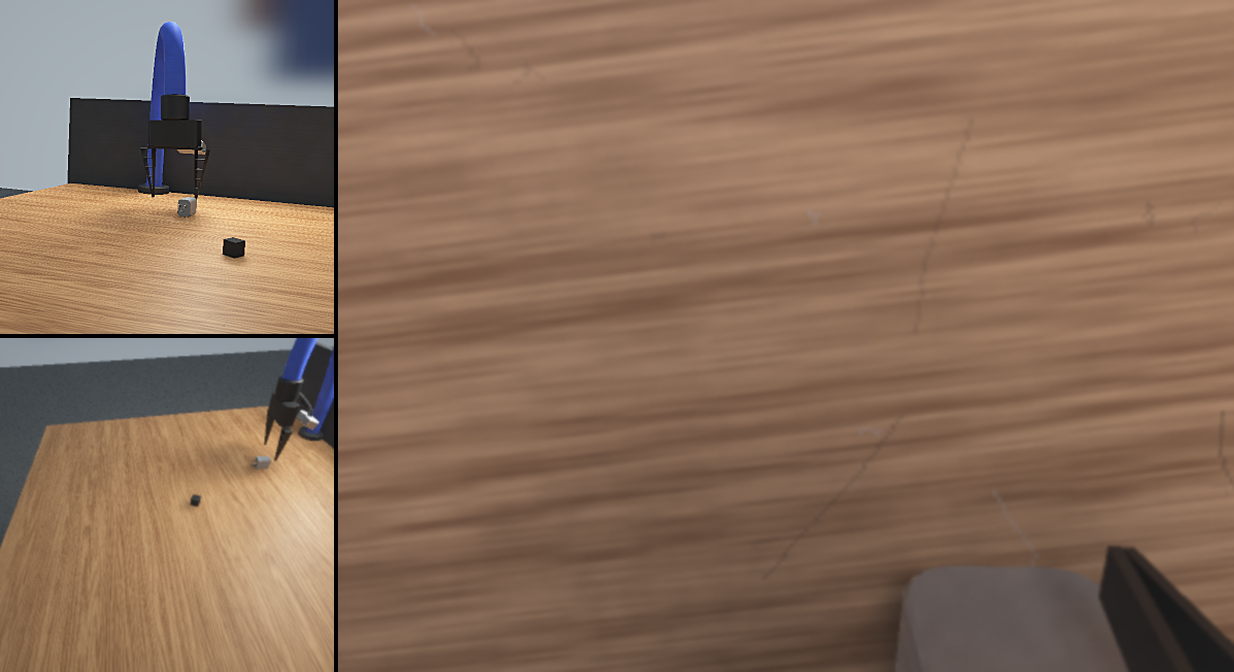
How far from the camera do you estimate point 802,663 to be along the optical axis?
163 mm

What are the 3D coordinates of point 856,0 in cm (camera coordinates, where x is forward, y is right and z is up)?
(12.6, 0.8, 3.8)

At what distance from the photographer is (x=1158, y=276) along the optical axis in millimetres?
142

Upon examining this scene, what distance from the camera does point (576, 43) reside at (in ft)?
0.41

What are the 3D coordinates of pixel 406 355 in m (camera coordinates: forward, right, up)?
(0.140, -0.048, -0.002)

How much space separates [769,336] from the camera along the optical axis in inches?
5.60

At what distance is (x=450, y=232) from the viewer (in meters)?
0.13

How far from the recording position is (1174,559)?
16.0 centimetres

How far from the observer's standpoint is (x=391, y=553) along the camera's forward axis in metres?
0.15

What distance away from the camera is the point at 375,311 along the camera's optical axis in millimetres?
137

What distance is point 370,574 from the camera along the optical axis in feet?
0.50

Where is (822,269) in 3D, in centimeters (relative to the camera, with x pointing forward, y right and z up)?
(13.9, 0.4, 0.8)
